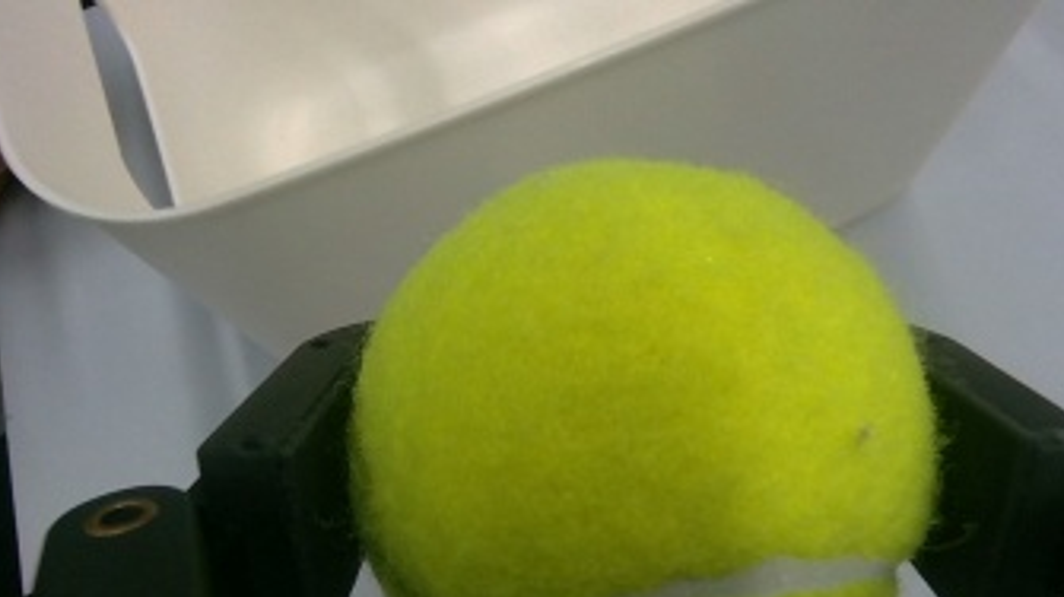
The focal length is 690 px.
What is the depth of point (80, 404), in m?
0.27
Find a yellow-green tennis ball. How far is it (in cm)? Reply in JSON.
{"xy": [643, 442], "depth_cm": 6.4}
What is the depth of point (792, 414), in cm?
6.6
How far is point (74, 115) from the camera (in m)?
0.15
